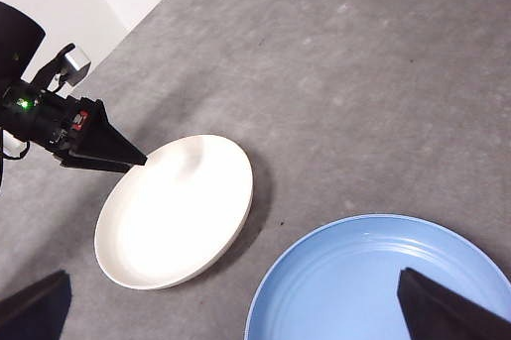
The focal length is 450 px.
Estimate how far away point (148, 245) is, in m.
0.49
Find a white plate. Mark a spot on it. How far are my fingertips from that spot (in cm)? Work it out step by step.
Where the fingertips would meet: at (237, 283), depth ≈ 12.3 cm
White plate: at (177, 211), depth ≈ 50.7 cm
Forward = object depth − fingertip depth = 50.7 − 12.3 = 38.4 cm
Right of the fingertips ≈ -6.6 cm
Down from the fingertips ≈ 1.1 cm
Straight-line distance = √(forward² + right² + down²) = √(38.4² + (-6.6)² + 1.1²) = 39.0 cm
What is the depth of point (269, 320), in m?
0.37
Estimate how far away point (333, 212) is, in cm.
42.5
